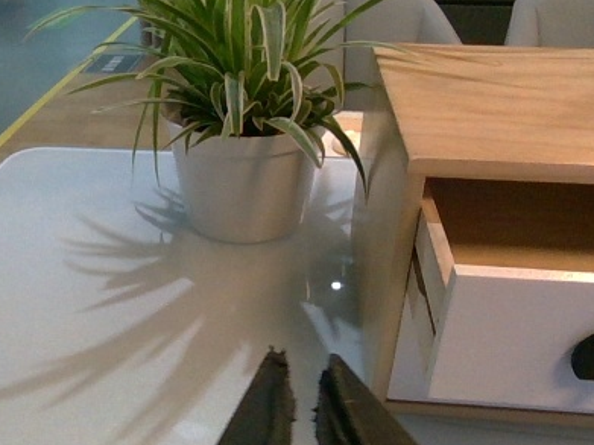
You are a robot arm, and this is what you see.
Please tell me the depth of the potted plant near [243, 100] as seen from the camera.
approx. 500 millimetres

